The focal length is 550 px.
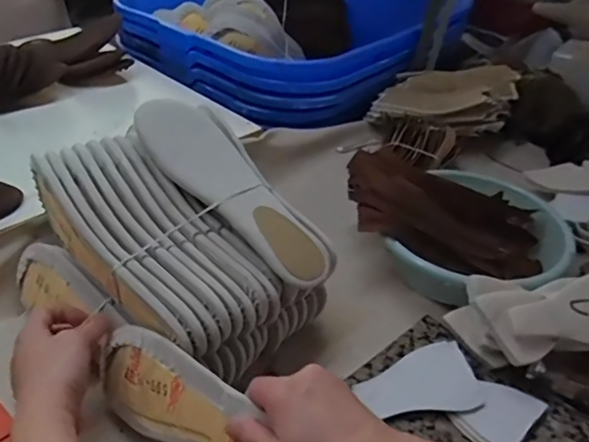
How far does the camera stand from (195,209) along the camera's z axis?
51.1 cm

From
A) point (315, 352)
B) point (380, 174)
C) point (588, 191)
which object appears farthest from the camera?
point (588, 191)

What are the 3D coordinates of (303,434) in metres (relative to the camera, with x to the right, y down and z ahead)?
(0.005, 0.135, 0.348)

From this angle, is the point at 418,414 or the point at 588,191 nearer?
the point at 418,414

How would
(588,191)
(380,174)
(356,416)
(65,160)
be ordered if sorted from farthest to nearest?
(588,191) → (380,174) → (65,160) → (356,416)

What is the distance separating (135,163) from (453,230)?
35.0 cm

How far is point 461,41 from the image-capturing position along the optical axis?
123.1cm

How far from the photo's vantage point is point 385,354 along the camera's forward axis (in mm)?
553

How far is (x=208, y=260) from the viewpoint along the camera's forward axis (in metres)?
0.487

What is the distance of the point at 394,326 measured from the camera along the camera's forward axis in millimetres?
596

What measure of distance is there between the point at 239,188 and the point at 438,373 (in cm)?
25.2

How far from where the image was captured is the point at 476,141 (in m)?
0.921

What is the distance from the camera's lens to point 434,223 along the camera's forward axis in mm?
624

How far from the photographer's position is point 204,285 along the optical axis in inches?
18.50

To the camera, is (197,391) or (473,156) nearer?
(197,391)

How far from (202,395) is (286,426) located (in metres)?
0.091

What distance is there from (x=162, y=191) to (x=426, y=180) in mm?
305

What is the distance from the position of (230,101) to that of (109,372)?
19.66 inches

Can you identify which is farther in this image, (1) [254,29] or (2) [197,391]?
(1) [254,29]

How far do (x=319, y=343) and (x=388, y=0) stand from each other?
2.701 ft

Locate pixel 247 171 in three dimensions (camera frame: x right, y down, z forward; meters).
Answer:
(-0.046, -0.049, 0.543)

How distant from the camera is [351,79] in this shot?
0.885 meters

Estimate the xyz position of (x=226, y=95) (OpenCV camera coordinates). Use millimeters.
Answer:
(-107, -196, 861)
